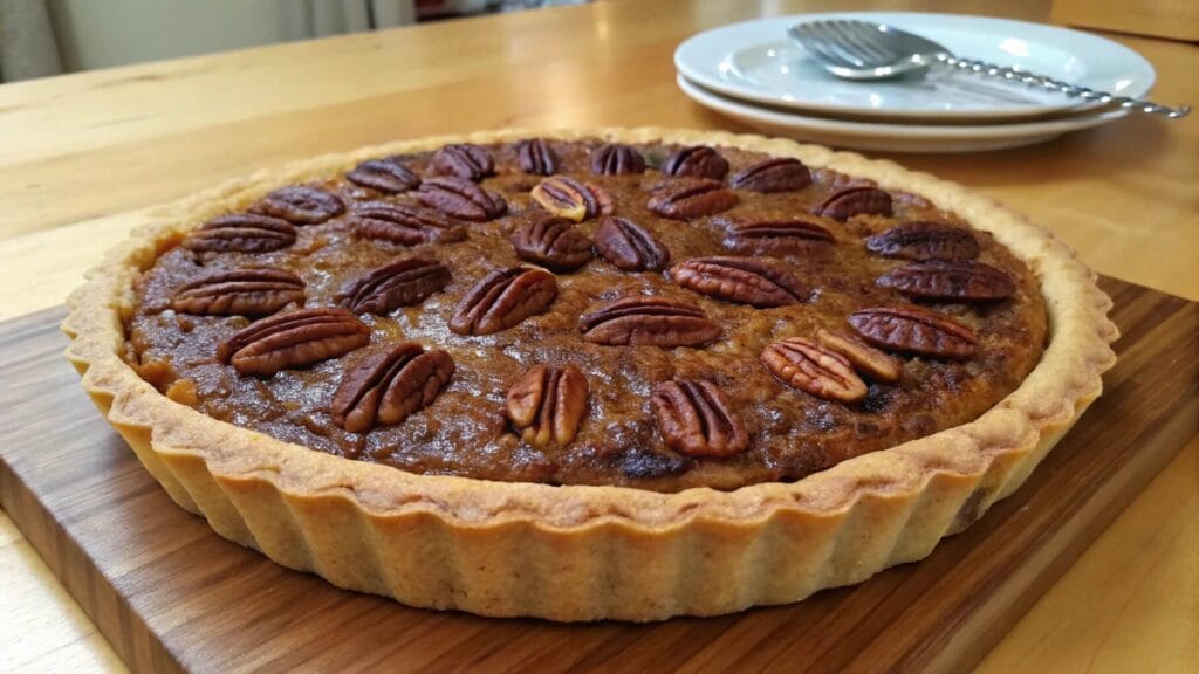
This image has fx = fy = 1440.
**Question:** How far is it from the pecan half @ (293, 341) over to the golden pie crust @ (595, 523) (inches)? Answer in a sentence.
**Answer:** The 3D distance between the pecan half @ (293, 341) and the golden pie crust @ (595, 523) comes to 4.0 inches.

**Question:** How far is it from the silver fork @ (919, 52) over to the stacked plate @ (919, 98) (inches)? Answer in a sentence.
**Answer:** The 3D distance between the silver fork @ (919, 52) and the stacked plate @ (919, 98) comes to 1.5 inches.

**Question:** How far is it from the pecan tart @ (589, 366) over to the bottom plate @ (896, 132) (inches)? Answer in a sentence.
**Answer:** The 3D distance between the pecan tart @ (589, 366) and the bottom plate @ (896, 132) comes to 8.3 inches.

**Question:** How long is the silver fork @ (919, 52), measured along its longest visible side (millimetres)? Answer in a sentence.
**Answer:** The longest measurement of the silver fork @ (919, 52) is around 167 millimetres.

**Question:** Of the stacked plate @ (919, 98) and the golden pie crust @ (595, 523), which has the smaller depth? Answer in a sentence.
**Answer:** Between the stacked plate @ (919, 98) and the golden pie crust @ (595, 523), the one that comes first in depth is the golden pie crust.

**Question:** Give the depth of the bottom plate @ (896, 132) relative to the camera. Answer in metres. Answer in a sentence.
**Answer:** The depth of the bottom plate @ (896, 132) is 0.531 metres.

